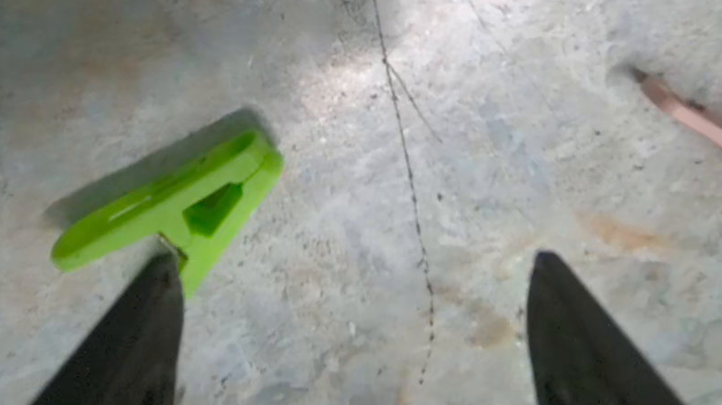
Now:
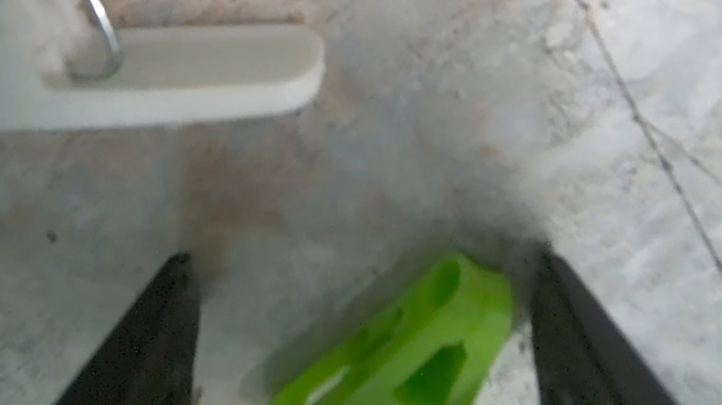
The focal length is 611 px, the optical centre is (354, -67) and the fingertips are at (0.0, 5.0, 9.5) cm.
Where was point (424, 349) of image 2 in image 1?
[214, 183]
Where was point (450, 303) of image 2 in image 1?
[242, 154]
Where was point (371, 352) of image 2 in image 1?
[172, 185]
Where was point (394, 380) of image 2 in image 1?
[185, 202]
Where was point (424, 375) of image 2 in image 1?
[209, 202]
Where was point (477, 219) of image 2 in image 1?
[271, 108]
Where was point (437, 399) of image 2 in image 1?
[211, 225]
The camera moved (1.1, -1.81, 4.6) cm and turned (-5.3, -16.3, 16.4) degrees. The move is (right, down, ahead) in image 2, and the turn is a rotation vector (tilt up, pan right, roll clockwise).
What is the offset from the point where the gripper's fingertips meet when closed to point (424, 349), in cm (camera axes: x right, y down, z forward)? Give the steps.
Same point in image 1: (214, 183)
Lens distortion: small
Without the rotation = (214, 183) rotated by (5.3, 16.3, -16.4) degrees = (455, 122)
Disparity in y = 122 − 349 = -227 px
Pixels from centre = 122 − (-67) = 189 px
Depth = (focal length × move down − pixels from centre × move ahead) / disparity = (611 × (-1.81) − 189 × 4.6) / (-227) = (-1105.91 − 869.4) / (-227) = -1975.31 / (-227) = 8.7 cm
Right of the camera ≈ 1.0 cm
Down from the camera ≈ 5.6 cm
Offset = (right, down, depth) − fingertips = (1.0, 5.6, 8.7) − (0.0, 5.0, 9.5) = (1.0, 0.6, -0.8) cm
Would the fingertips close on that exact spot? yes
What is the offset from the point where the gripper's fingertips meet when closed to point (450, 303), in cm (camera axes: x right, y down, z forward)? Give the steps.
Same point in image 1: (242, 154)
Lens distortion: small
Without the rotation = (242, 154) rotated by (5.3, 16.3, -16.4) degrees = (473, 90)
Disparity in y = 90 − 303 = -213 px
Pixels from centre = 90 − (-67) = 157 px
Depth = (focal length × move down − pixels from centre × move ahead) / disparity = (611 × (-1.81) − 157 × 4.6) / (-213) = (-1105.91 − 722.2) / (-213) = -1828.11 / (-213) = 8.6 cm
Right of the camera ≈ 1.4 cm
Down from the camera ≈ 4.9 cm
Offset = (right, down, depth) − fingertips = (1.4, 4.9, 8.6) − (0.0, 5.0, 9.5) = (1.4, -0.1, -0.9) cm
Would the fingertips close on that exact spot? yes
